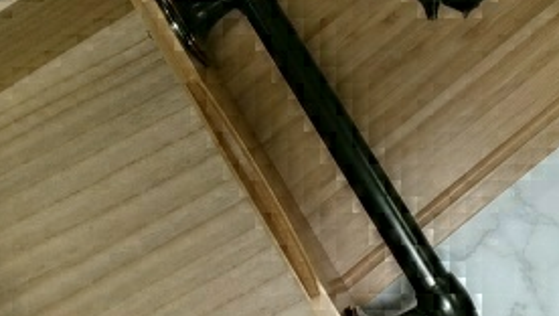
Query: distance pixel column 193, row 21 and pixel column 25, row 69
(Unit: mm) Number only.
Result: 145
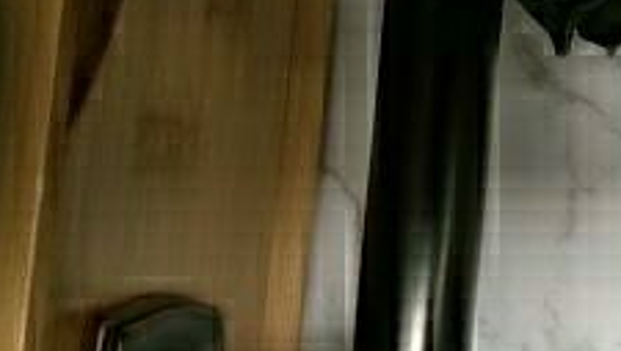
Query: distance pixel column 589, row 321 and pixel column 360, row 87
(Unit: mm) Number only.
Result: 88
